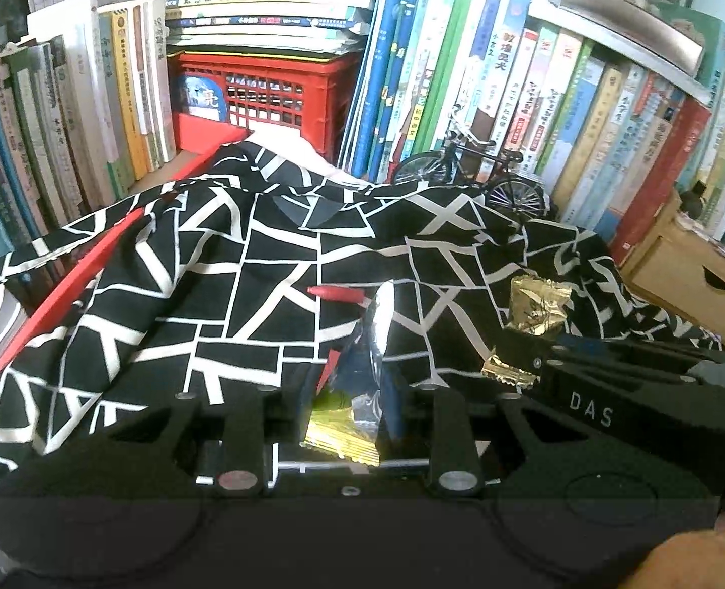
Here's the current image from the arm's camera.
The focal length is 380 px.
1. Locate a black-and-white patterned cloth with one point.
x=232, y=285
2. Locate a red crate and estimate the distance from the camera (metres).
x=262, y=95, 0.363m
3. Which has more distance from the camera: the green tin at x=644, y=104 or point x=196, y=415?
I don't see a green tin.
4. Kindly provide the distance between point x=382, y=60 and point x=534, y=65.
The 3D distance between point x=382, y=60 and point x=534, y=65 comes to 0.149m.
